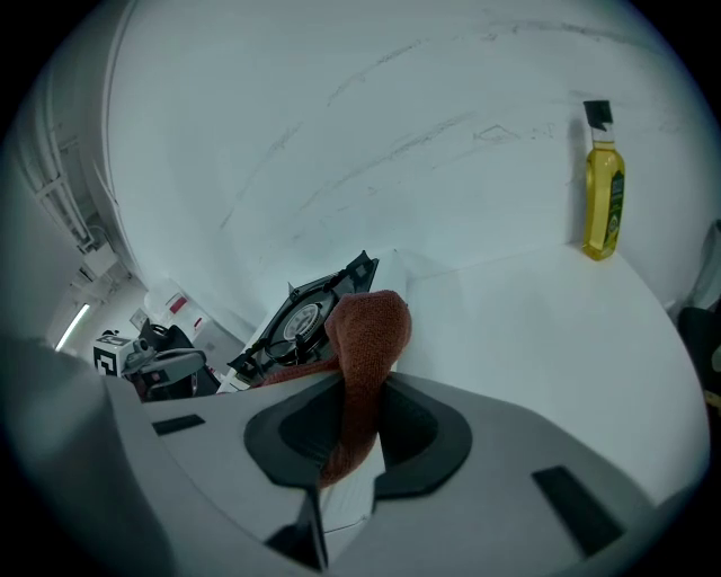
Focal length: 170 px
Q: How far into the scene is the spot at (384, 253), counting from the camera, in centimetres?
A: 28.3 centimetres
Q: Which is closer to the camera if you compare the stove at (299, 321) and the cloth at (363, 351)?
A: the cloth
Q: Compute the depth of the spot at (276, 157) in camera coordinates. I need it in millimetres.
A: 217 millimetres
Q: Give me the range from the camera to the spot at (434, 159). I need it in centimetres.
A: 17.3 centimetres
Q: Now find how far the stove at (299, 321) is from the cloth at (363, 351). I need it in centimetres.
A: 18.2 centimetres
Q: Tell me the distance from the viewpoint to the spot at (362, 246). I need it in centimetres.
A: 29.3 centimetres
